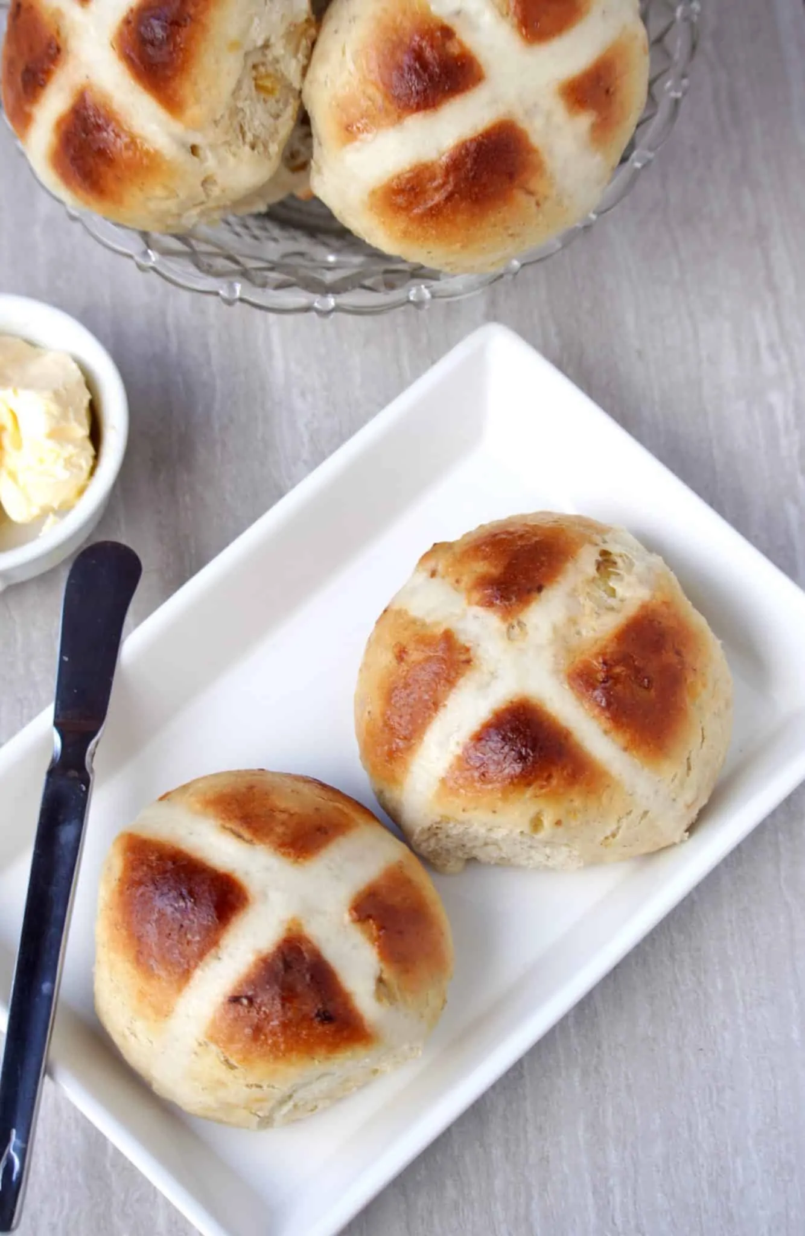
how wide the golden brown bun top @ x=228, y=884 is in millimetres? Looks like 79 mm.
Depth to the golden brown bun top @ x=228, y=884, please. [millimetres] Roughly 425 mm.
